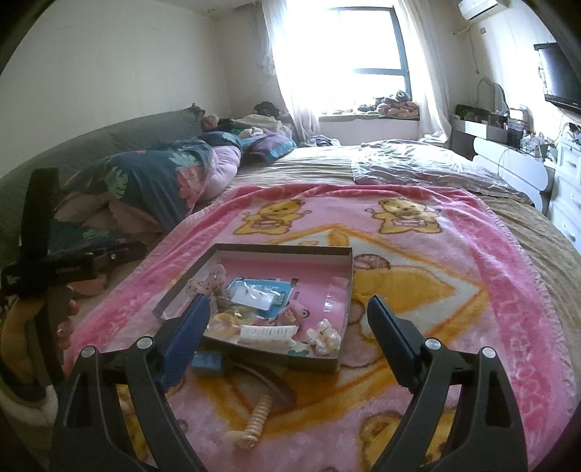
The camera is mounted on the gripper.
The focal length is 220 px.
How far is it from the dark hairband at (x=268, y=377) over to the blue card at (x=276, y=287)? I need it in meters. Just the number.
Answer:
0.175
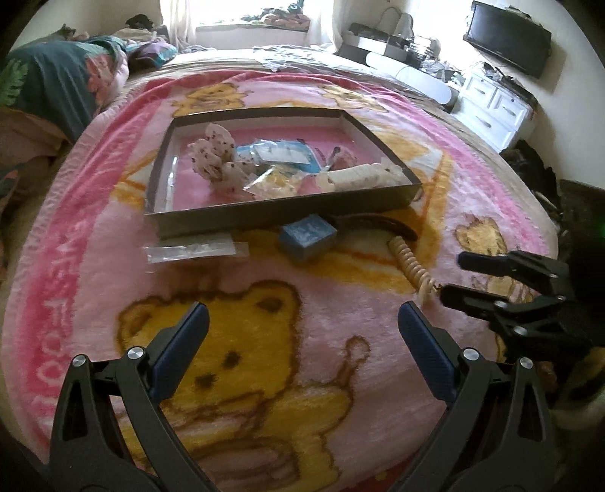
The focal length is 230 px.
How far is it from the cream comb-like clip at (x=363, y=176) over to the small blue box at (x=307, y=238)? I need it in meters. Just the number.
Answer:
0.105
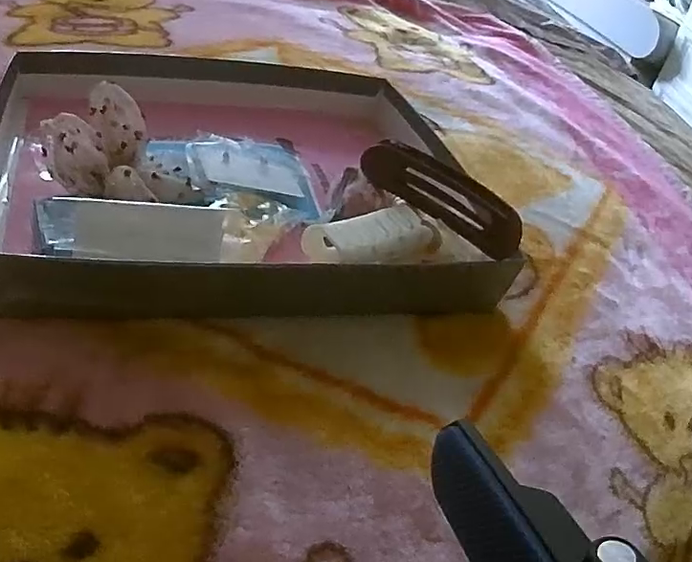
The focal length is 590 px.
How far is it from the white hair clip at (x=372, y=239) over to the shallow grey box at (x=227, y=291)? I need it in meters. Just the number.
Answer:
0.081
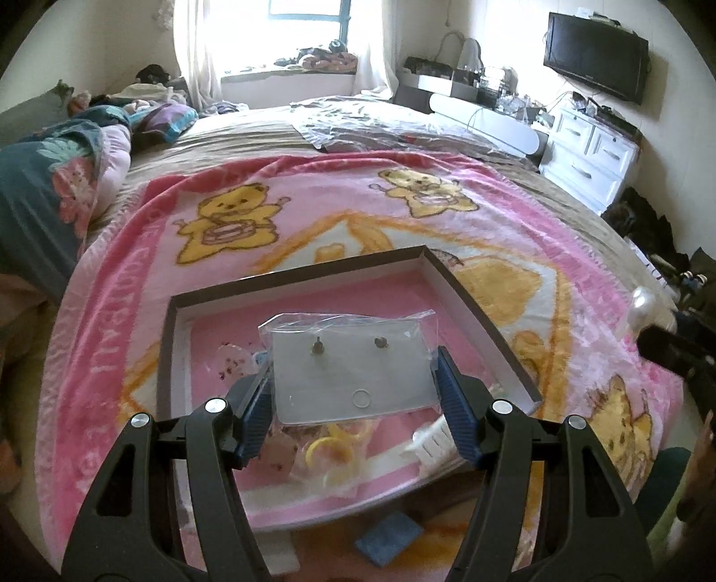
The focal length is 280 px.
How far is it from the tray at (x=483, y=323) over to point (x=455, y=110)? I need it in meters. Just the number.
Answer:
2.145
